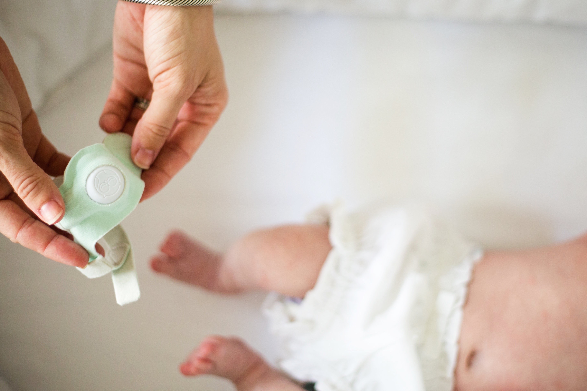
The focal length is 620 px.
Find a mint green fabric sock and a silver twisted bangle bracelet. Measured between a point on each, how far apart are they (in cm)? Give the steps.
Mint green fabric sock: pixel (104, 209), depth ≈ 35.5 cm
Silver twisted bangle bracelet: pixel (167, 1), depth ≈ 37.6 cm
Offset across the image ≈ 12.9 cm
Depth offset = 37.6 - 35.5 = 2.1 cm
Distance = √(offset across the image² + depth offset²) = √(12.9² + 2.1²) = 13.1 cm
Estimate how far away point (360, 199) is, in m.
0.544
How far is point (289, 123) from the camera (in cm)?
55.0
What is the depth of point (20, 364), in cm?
48.1
